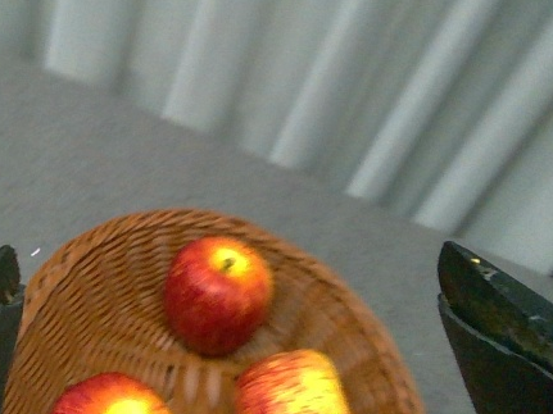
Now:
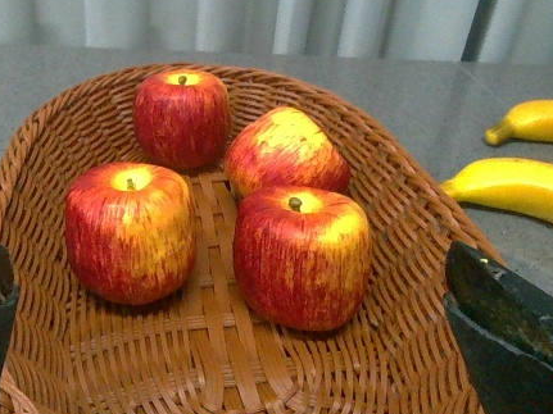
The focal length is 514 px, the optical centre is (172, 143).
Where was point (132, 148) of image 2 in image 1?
[157, 292]
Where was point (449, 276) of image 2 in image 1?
on the gripper
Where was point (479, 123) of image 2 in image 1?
hidden
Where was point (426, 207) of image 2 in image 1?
out of view
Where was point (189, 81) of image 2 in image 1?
[233, 268]
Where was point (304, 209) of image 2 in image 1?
out of view
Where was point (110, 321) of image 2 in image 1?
out of view
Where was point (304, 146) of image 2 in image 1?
out of view
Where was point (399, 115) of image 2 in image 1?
hidden
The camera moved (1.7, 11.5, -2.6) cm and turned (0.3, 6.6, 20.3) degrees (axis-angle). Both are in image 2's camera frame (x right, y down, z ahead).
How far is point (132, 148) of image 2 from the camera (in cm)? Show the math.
In image 1: (157, 292)
Lens distortion: small
Corrected for the turn = (157, 292) rotated by (-0.3, -6.6, -20.3) degrees = (152, 302)
Shift in y = 302 − 148 = 154 px
Pixels from centre = 302 − 143 = 159 px
Depth = (focal length × move down − pixels from centre × move ahead) ÷ shift = (514 × 11.5 − 159 × (-2.6)) ÷ 154 = (5911 − (-413.4)) ÷ 154 = 6324.4 ÷ 154 = 41.1 cm
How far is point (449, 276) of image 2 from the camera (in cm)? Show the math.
In image 1: it moves with the camera, so can't triangulate
Estimated depth ≈ 9.9 cm
